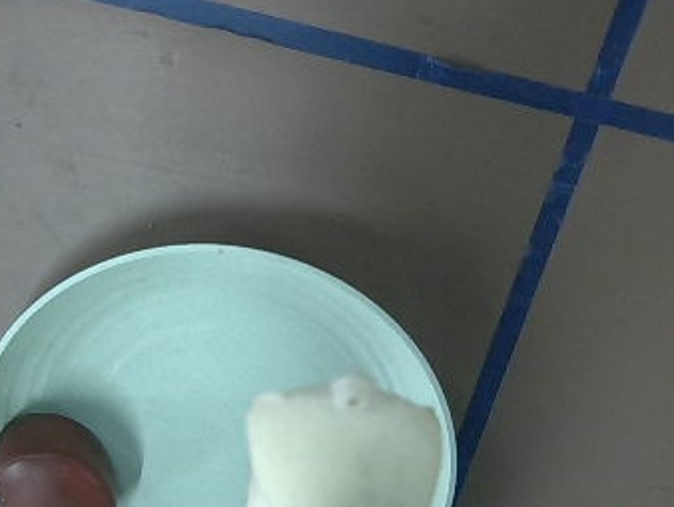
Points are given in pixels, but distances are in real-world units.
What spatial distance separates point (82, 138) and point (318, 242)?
10.0cm

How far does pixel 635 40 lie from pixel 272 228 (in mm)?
151

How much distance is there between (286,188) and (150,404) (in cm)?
11.2

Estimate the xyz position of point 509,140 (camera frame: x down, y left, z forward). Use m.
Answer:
(-0.043, -0.065, 0.353)

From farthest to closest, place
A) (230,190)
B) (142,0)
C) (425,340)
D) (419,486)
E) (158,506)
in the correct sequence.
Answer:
(158,506) > (425,340) > (230,190) > (142,0) > (419,486)

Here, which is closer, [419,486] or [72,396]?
[419,486]

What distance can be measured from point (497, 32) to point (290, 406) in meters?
0.219

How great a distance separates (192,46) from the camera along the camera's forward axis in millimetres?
336

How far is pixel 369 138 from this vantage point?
0.351 meters

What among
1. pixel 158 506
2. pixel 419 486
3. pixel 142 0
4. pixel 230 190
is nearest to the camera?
pixel 419 486

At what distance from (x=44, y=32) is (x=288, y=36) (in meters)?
0.090

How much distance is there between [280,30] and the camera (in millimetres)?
334

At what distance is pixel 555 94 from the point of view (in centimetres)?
34.6

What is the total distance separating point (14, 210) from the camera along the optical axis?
1.178 ft

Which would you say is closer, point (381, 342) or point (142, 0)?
point (142, 0)

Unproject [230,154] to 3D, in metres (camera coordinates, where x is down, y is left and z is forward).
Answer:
(-0.038, 0.041, 0.352)

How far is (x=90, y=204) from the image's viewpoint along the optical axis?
35.9cm

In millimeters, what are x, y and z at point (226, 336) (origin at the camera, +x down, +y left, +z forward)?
(34, 46, 379)

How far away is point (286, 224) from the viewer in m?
0.364

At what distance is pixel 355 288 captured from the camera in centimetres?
37.5

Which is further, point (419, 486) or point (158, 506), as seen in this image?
point (158, 506)

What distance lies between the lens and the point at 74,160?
35.2 cm

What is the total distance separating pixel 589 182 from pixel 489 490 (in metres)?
0.144
